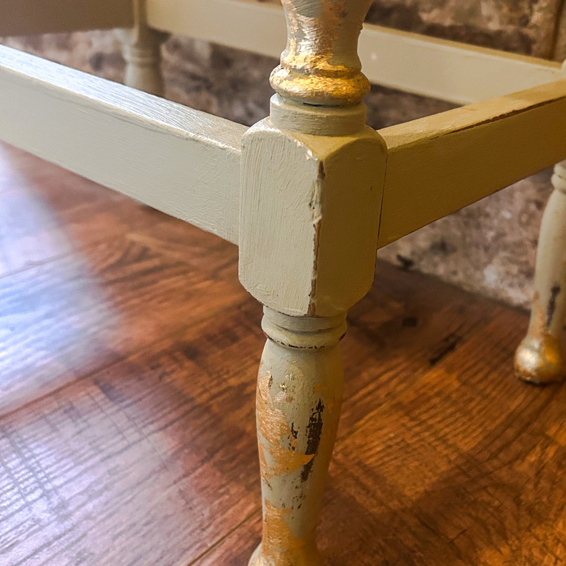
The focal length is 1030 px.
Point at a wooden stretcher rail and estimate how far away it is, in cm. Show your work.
Position in the image: (375, 45)
Opposite edges: (147, 3), (550, 81)
Span in pixels = √((550 - 147)² + (81 - 3)²) = 410 px
True span ≈ 27.2 cm
Distance = focal length · true span / span in pixels = 1030 · 27.2 / 410 = 68.3 cm
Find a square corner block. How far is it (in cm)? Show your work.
Position in the image: (309, 219)
Opposite edges: (303, 314), (315, 135)
Span in pixels = √((315 - 303)² + (314 - 135)²) = 179 px
True span ≈ 7.1 cm
Distance = focal length · true span / span in pixels = 1030 · 7.1 / 179 = 40.9 cm
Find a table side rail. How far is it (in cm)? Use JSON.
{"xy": [483, 149], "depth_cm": 48.6}
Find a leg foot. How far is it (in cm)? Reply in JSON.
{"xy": [295, 454], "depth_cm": 45.5}
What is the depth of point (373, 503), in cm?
56.9
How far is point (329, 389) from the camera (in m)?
0.446
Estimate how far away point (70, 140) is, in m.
0.500
